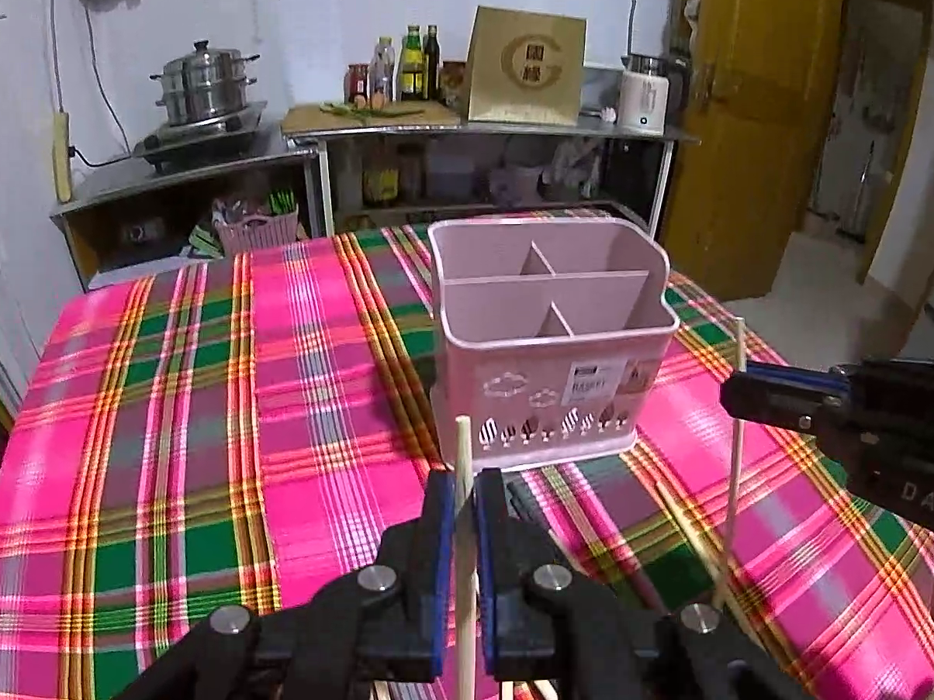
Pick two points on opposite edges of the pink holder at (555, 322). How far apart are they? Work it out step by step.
Real size ≈ 16.9 cm
Edge pixels: (552, 219), (555, 462)
Size in pixels = sqrt((555 - 552)^2 + (462 - 219)^2) = 243 px
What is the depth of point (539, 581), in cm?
7.7
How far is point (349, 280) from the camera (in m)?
0.510
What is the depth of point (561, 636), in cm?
6.8
